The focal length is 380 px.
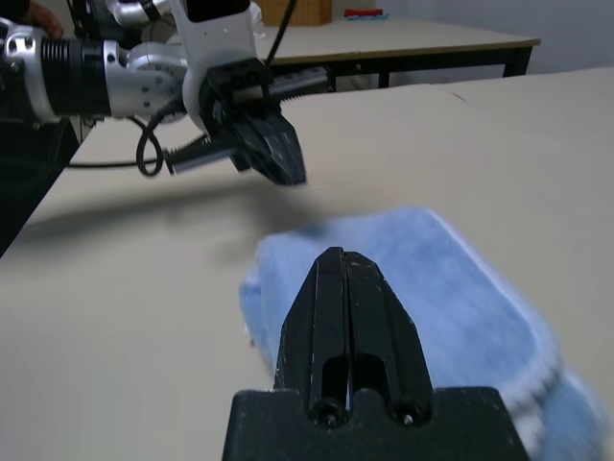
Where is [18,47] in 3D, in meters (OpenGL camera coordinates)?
(-0.212, 0.138, -0.279)

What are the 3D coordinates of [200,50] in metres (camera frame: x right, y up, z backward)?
(-0.073, 0.130, -0.269)

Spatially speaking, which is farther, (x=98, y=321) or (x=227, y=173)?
(x=227, y=173)

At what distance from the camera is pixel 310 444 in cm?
5.9

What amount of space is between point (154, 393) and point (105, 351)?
4.8cm

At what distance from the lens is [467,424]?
61 mm

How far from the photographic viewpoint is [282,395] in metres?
0.067

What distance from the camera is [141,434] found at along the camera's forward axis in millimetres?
178

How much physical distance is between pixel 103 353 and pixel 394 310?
192 mm

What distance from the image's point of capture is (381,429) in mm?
62

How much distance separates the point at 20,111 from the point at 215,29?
173 millimetres

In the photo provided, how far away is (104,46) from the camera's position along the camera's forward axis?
303 millimetres

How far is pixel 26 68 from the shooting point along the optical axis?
282 millimetres

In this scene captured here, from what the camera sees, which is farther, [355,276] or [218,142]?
[218,142]

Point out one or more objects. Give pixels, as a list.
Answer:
- towel [460,279]

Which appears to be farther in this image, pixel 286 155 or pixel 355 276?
pixel 286 155

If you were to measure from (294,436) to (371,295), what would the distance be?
48mm

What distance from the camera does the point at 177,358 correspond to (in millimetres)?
212
